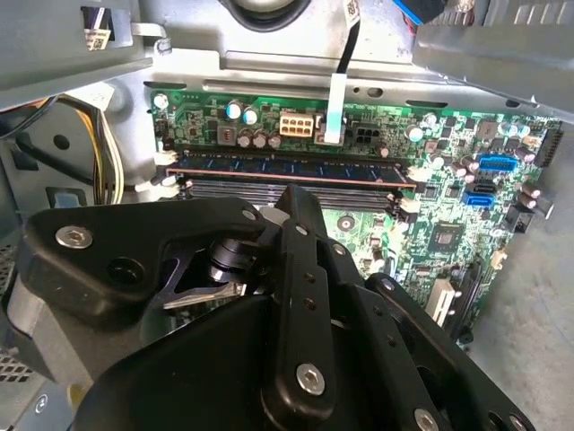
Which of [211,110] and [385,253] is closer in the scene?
[211,110]

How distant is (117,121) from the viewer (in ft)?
0.728

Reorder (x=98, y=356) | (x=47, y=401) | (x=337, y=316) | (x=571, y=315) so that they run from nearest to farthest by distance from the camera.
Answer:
1. (x=98, y=356)
2. (x=337, y=316)
3. (x=47, y=401)
4. (x=571, y=315)

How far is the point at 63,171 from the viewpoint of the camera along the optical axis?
0.234 metres

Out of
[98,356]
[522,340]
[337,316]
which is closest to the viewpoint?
[98,356]

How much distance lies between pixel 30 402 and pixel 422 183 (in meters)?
0.213

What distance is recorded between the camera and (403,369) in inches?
2.92

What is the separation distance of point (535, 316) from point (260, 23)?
9.77 inches

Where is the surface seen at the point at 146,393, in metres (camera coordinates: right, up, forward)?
(-0.022, -0.028, 0.055)

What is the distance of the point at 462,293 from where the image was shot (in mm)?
264

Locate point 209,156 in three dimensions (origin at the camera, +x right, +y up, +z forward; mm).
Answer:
(-45, 34, 208)

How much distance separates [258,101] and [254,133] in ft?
0.062

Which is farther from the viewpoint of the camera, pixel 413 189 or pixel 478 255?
pixel 478 255

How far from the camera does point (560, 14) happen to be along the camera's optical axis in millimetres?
94

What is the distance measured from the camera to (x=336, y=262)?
4.49 inches

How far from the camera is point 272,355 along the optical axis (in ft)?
0.221

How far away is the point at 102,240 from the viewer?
7.3 centimetres

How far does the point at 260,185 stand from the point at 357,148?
6.4 cm

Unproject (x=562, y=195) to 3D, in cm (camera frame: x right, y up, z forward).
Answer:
(16.6, 1.2, 21.0)

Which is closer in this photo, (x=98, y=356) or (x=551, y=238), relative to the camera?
(x=98, y=356)

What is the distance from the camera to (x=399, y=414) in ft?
0.208

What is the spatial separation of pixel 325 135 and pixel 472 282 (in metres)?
0.161

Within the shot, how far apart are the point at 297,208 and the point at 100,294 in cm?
8.5
